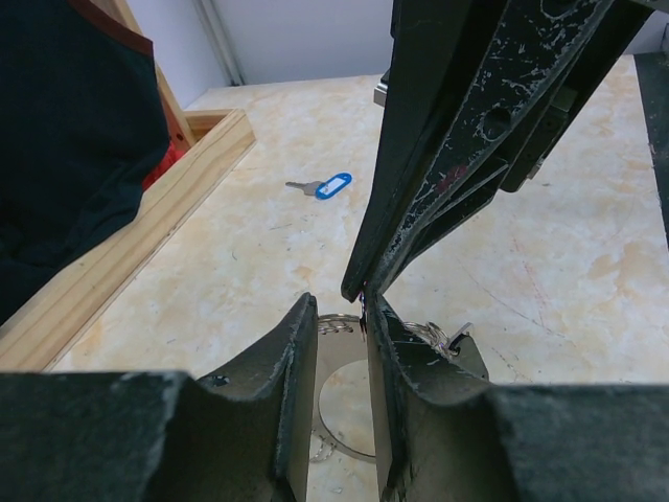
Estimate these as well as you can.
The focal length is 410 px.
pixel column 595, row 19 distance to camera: 0.093 meters
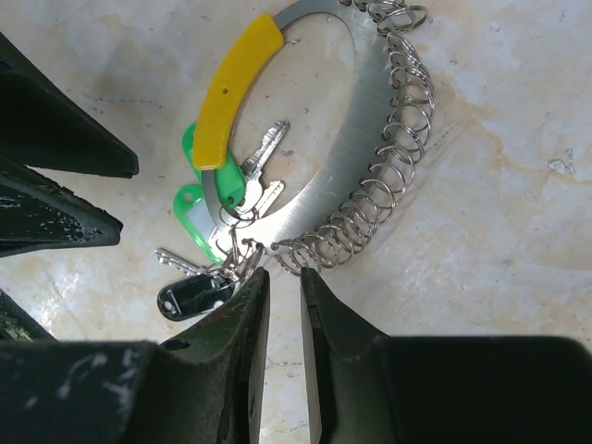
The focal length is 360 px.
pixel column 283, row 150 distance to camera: 0.186 meters
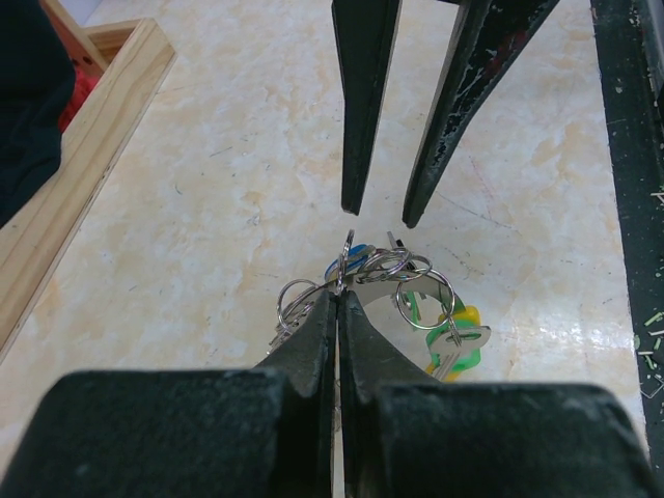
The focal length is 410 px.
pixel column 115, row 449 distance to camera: 0.031 meters
